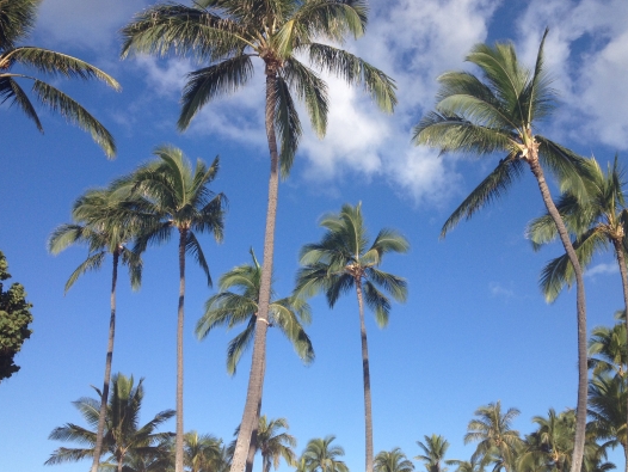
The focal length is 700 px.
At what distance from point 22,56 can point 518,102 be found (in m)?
14.0

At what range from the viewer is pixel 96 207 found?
29.5 m

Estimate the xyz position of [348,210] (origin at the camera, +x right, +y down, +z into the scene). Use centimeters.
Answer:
(153, -113, 3154)

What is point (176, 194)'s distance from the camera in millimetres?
26446

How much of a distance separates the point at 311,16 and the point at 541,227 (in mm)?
11684

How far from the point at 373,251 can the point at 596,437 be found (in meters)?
19.2

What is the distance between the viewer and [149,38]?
18.8m

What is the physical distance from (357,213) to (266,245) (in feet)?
45.0

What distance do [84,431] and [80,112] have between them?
2185cm

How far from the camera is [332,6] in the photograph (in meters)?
18.9

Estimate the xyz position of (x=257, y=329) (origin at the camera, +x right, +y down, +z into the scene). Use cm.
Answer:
(-143, 235, 1789)

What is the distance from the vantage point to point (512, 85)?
21.3 m

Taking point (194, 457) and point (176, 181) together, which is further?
point (194, 457)

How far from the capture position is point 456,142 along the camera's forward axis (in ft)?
71.9

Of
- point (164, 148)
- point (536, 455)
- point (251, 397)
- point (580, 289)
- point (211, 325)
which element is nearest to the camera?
point (251, 397)

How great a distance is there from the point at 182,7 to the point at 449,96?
856 centimetres

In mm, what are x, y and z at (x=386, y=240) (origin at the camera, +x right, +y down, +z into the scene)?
(3229, 211, 31395)

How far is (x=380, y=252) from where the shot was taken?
104 feet

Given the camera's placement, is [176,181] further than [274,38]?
Yes

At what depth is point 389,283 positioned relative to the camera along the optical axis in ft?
104

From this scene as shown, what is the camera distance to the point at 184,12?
19.1 m

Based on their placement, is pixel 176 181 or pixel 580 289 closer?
pixel 580 289

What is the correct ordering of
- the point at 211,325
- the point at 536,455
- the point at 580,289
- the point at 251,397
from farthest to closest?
the point at 536,455, the point at 211,325, the point at 580,289, the point at 251,397
